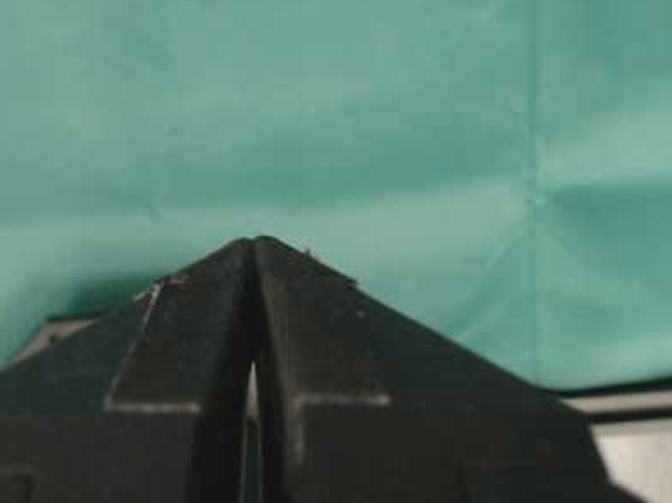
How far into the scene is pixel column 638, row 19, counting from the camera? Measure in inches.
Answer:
Roughly 15.9 in.
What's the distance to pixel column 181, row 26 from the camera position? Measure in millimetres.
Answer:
Roughly 383 mm.
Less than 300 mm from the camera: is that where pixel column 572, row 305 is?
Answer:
No.
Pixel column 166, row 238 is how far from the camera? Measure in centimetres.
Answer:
Roughly 41.0 cm.
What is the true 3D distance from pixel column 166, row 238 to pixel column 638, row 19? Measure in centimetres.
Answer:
Roughly 18.6 cm.
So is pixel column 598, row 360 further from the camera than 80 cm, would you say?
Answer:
No.
